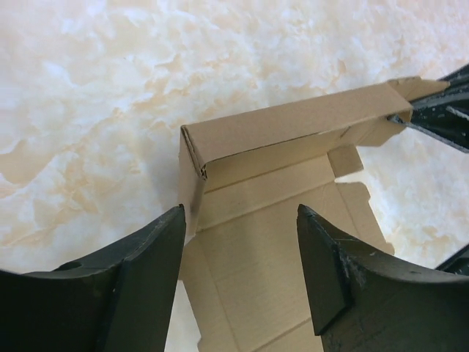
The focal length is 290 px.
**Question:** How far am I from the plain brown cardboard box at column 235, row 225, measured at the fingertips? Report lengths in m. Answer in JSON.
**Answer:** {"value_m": 0.051}

